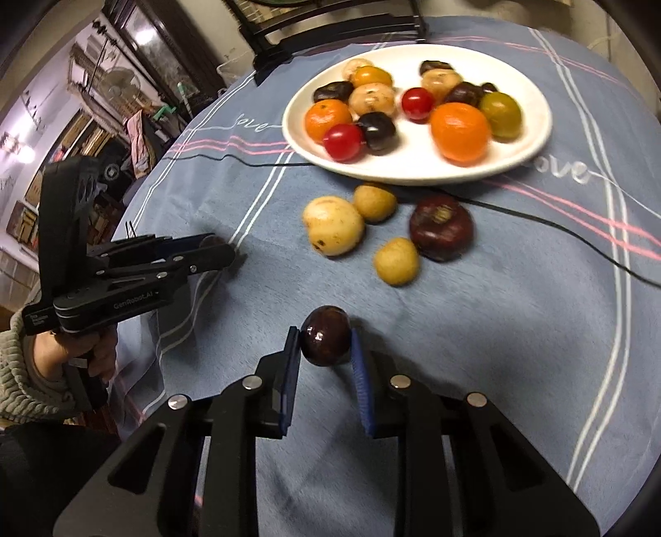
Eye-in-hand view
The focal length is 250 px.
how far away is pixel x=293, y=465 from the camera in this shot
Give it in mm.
About 119 millimetres from the camera.
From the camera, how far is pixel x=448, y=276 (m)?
Estimated at 0.136 metres.
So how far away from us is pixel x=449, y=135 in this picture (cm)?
Estimated at 13.8 centimetres.
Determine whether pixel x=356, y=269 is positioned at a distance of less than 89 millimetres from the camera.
no
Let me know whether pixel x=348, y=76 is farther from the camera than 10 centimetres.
yes
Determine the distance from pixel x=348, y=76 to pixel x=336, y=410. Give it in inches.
It comes to 12.4 inches.
